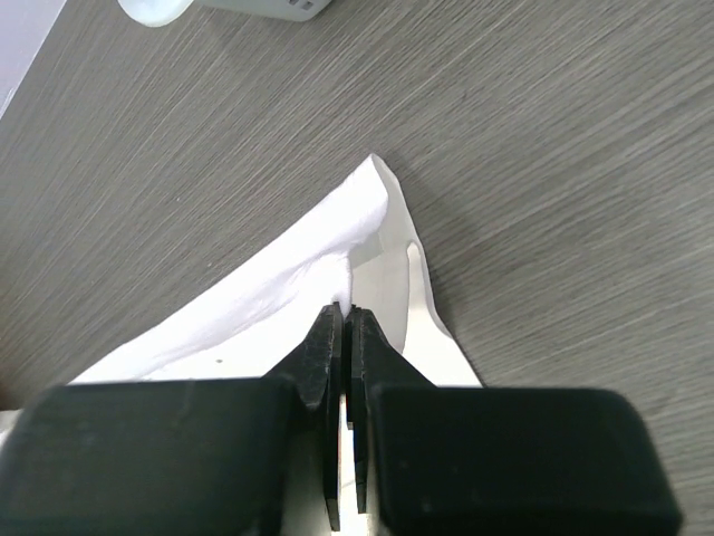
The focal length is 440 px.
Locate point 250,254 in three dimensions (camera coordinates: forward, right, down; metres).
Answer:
(0.308, -0.076, -0.009)

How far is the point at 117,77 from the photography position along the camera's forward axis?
389mm

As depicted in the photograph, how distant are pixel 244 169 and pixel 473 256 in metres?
0.175

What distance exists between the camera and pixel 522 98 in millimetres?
210

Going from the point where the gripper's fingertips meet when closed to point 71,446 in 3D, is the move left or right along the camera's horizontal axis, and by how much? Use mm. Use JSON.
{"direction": "left", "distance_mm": 18}

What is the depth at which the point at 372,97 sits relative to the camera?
0.832 feet

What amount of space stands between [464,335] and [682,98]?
0.140 m

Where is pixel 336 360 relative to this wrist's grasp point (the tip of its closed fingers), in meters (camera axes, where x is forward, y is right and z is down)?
(-0.053, -0.002, 0.002)

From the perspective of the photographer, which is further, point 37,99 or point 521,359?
point 37,99

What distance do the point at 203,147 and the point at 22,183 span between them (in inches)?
12.29

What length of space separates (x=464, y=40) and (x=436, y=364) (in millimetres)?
170

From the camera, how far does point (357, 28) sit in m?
0.257

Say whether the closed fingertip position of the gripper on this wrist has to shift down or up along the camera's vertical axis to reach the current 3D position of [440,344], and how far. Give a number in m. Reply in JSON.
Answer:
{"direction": "down", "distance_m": 0.023}

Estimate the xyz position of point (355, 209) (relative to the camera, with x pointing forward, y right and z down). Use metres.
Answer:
(0.250, -0.002, -0.033)

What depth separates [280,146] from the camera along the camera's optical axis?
0.291m

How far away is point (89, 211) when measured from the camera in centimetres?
42.1

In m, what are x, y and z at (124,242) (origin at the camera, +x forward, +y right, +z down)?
(0.392, -0.211, -0.022)

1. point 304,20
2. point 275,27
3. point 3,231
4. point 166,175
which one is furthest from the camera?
point 3,231

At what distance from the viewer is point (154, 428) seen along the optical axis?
0.106 feet

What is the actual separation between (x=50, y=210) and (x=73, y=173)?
0.059 m

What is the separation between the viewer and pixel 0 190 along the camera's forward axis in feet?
1.724

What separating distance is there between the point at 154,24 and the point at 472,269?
0.188 meters

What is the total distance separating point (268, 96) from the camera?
296mm

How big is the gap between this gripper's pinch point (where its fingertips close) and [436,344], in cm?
9.8

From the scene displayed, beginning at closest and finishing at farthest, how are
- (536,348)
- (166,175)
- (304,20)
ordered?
(536,348) → (304,20) → (166,175)

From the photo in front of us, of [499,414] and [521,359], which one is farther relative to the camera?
[521,359]

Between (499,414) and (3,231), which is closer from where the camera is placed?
(499,414)
